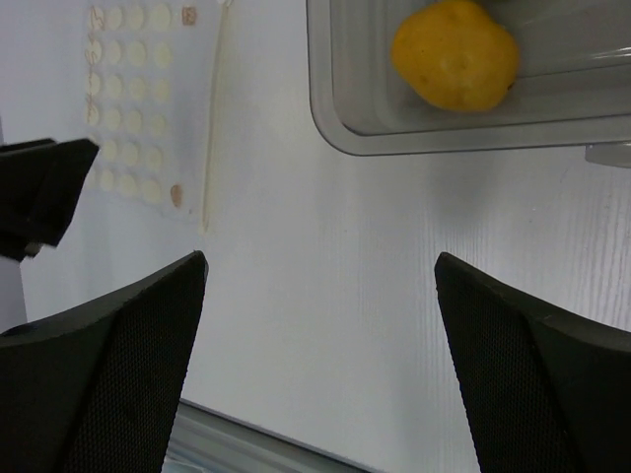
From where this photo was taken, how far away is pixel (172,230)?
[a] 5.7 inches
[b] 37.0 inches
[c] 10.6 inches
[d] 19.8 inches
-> d
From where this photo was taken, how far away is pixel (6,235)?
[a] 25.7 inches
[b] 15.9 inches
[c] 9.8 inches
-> c
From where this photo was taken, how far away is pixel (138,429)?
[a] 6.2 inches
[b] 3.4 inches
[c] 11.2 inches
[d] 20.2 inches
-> b
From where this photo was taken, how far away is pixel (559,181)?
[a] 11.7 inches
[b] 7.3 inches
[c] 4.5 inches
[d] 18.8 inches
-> a
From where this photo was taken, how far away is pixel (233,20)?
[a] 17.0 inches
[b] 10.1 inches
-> a
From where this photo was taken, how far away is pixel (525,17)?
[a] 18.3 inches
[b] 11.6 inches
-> b
